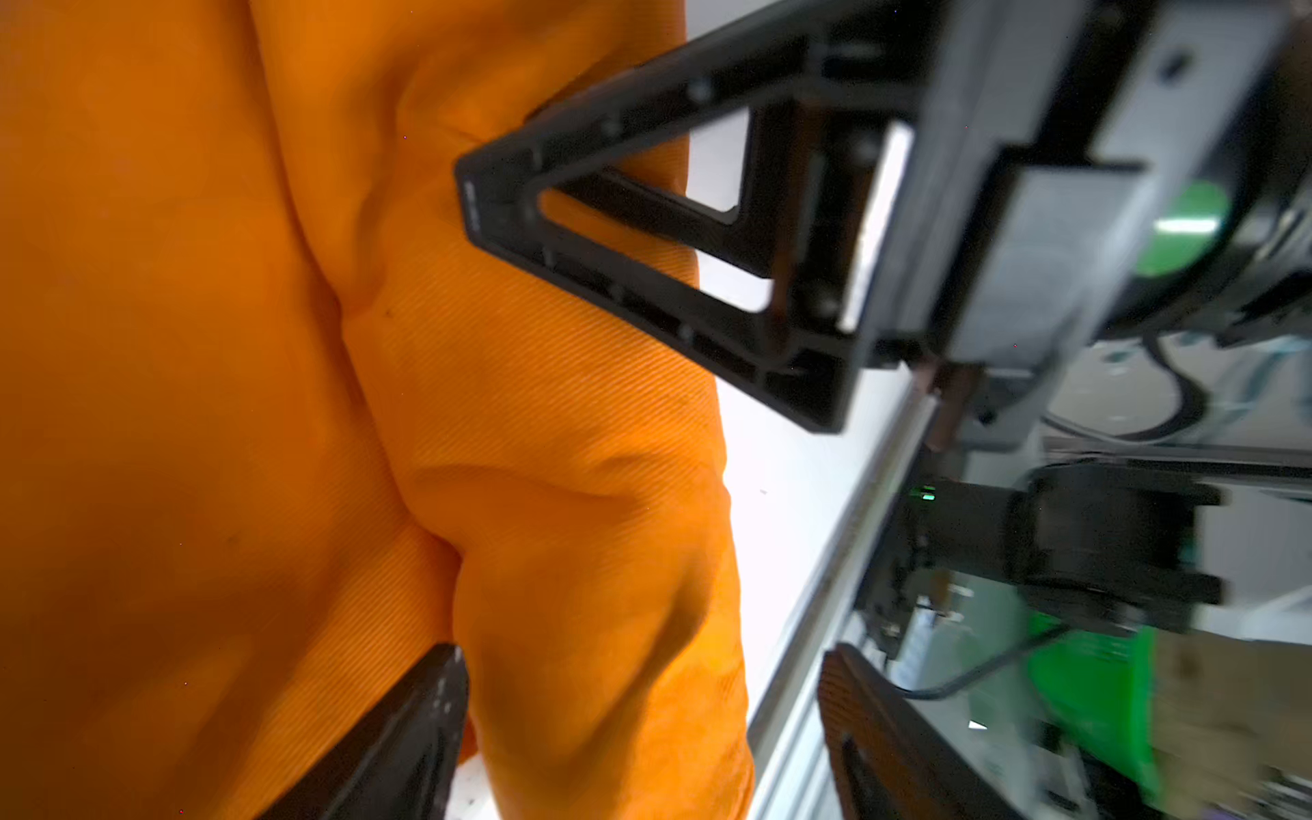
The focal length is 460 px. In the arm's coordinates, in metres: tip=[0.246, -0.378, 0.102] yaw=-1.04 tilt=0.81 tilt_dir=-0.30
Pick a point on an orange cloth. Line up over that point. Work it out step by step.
Orange cloth: pixel (344, 451)
Spot straight below the gripper: (630, 648)
Gap right in the image ≈ -0.048 m
Gap up in the image ≈ 0.039 m
Image right, in the arm's axes = (cos(yaw), sin(yaw)) = (cos(-1.04), sin(-1.04)) = (0.506, -0.862)
Image up, in the arm's axes = (-sin(yaw), cos(yaw)) = (0.862, 0.506)
Move = gap right × image right + gap up × image up = -0.048 × (0.506, -0.862) + 0.039 × (0.862, 0.506) = (0.009, 0.061) m
New position = tip + move = (0.246, -0.378) + (0.009, 0.061) = (0.255, -0.317) m
Distance to move = √(0.009² + 0.061²) = 0.062 m
Already lined up (within 0.02 m)? 0.062 ≥ 0.02, so no
